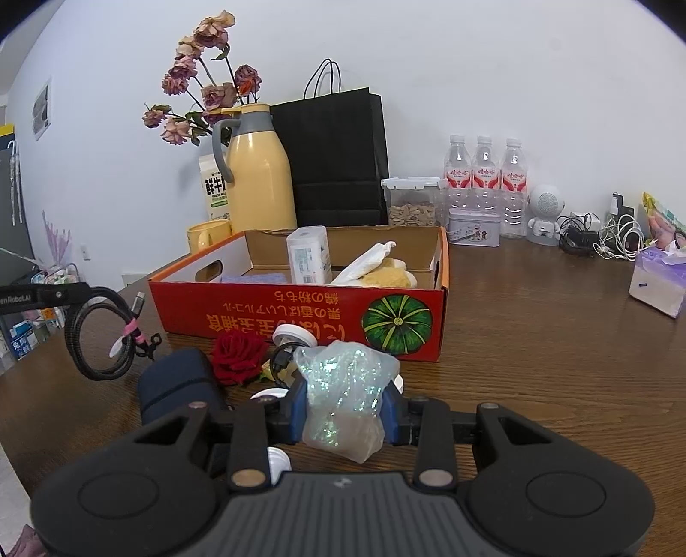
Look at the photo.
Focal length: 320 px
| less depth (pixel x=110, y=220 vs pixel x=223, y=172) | pixel x=223, y=172 |
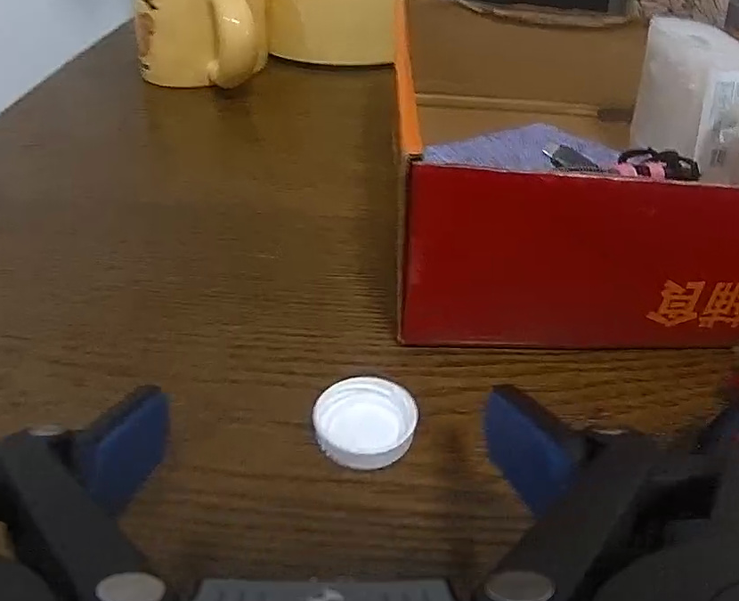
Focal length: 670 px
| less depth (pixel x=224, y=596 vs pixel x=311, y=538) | pixel x=224, y=596 |
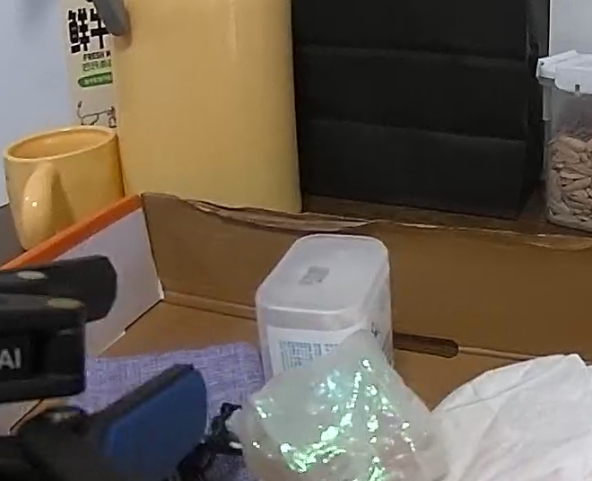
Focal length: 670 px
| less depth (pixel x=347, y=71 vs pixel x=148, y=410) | pixel x=148, y=410 |
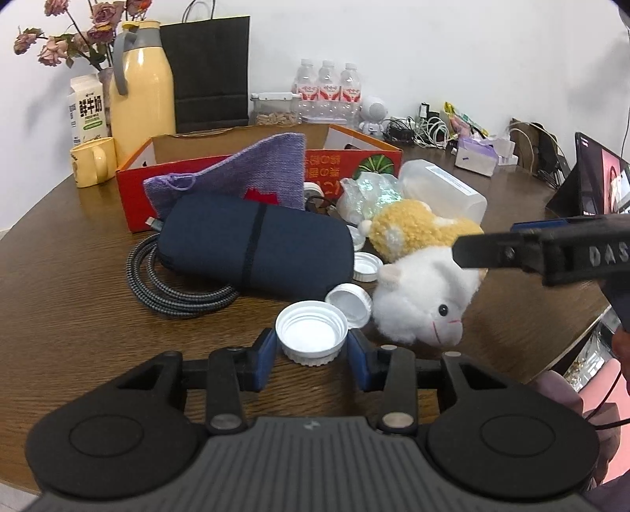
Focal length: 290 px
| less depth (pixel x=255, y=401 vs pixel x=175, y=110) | pixel x=255, y=401 |
